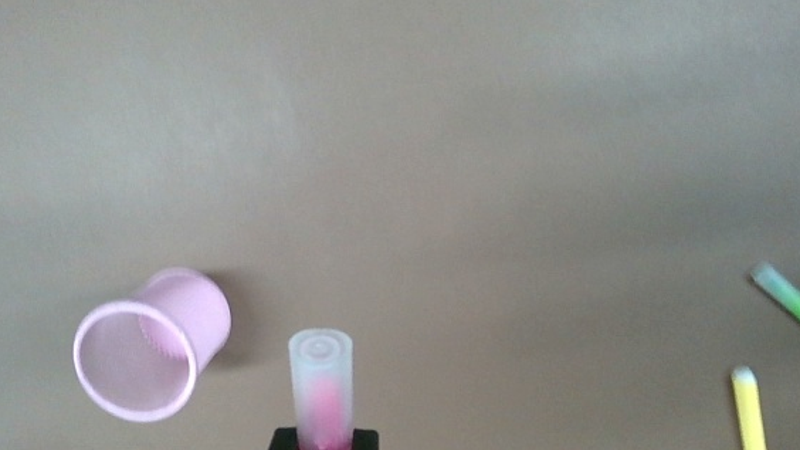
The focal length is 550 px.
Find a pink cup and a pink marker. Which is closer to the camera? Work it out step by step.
Pink cup: at (145, 347), depth ≈ 47.6 cm
Pink marker: at (318, 351), depth ≈ 14.4 cm
Compare the depths: 14.4 < 47.6
Answer: pink marker
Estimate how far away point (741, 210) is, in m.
0.426
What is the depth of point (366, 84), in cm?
42.0
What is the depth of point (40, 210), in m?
0.465
